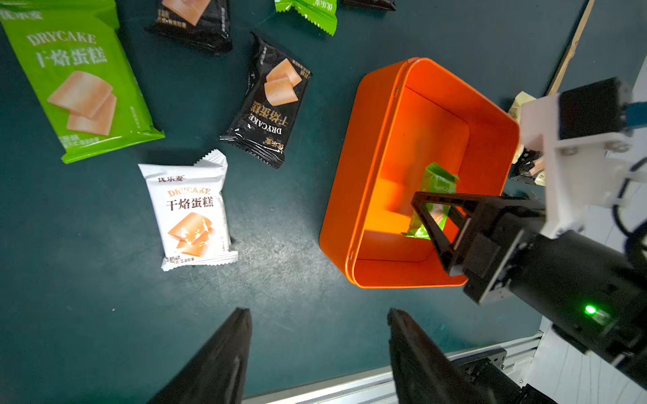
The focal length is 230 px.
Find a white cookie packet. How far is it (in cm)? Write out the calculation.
Position in the image: (185, 188)
Opposite edges: (183, 166), (202, 264)
Span in the image = sqrt((202 - 183)^2 + (264 - 166)^2) = 100 px
True span ≈ 7.2 cm
Distance = focal length * true span / span in the image = 230 * 7.2 / 100 = 16.6 cm
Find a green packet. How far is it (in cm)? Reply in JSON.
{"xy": [61, 35], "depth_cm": 11.9}
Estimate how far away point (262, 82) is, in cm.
15.9
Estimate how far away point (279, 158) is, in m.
0.186
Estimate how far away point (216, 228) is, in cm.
17.0
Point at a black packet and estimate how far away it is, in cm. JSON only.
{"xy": [259, 129], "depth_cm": 16.9}
